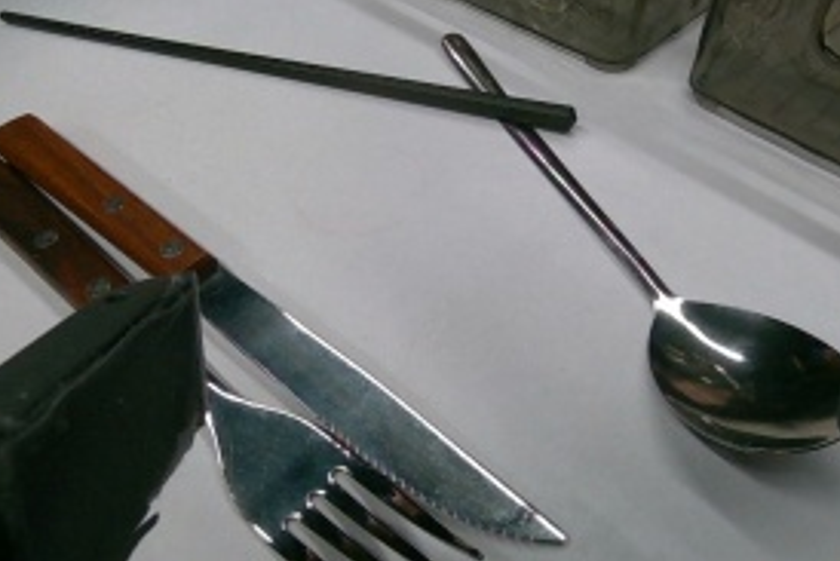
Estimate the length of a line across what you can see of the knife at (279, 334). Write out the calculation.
Actual size ≈ 1.4 cm
Edge pixels: (256, 363), (293, 318)
Size in the image = √((293 − 256)² + (363 − 318)²) = 58 px
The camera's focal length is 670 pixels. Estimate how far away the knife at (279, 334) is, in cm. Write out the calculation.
Depth = focal length × actual size ÷ size in the image = 670 × 1.4 ÷ 58 = 16.2 cm
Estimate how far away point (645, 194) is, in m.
0.191
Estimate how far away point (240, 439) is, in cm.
14.4
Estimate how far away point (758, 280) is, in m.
0.169
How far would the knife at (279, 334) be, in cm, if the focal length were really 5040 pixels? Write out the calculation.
Depth = focal length × actual size ÷ size in the image = 5040 × 1.4 ÷ 58 = 121.7 cm
